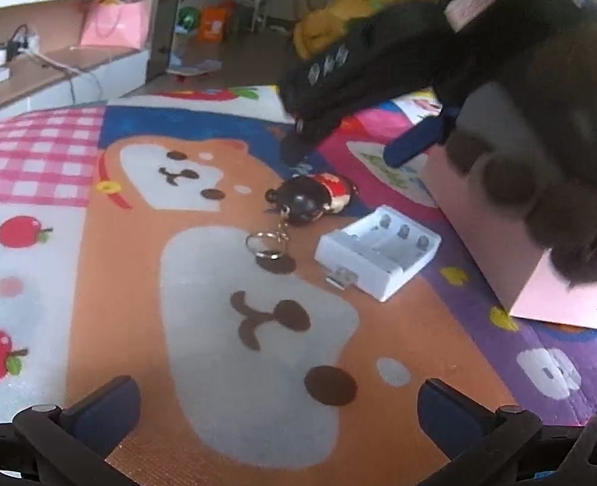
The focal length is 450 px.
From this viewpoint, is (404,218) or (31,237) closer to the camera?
(31,237)

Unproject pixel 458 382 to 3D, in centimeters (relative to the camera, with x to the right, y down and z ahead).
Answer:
(7.8, 6.5, 19.8)

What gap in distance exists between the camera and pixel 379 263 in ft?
0.791

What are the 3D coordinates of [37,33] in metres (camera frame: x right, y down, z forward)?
(-1.126, -0.950, 1.573)

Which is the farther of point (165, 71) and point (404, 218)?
point (165, 71)

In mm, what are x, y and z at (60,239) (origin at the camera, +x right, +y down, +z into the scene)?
(-128, -4, 218)

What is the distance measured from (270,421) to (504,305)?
17.3 centimetres

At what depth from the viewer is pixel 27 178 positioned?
25.6 centimetres

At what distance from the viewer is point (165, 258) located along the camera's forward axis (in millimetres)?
227

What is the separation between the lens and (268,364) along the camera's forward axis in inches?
7.19

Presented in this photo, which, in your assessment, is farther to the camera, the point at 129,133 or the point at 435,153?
the point at 435,153

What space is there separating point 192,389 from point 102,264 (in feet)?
0.294

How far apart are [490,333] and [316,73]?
169 mm

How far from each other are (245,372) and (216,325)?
0.029 meters

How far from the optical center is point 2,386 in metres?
0.135

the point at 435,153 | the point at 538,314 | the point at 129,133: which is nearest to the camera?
the point at 538,314

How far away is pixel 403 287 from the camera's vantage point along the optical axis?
25.6cm

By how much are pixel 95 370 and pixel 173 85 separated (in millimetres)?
2468

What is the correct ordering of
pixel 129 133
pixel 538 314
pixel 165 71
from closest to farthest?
pixel 538 314, pixel 129 133, pixel 165 71

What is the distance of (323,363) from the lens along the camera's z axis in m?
0.191

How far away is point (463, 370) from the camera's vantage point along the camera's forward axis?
206 mm

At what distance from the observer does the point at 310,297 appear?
22.8cm

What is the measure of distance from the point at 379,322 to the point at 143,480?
140mm
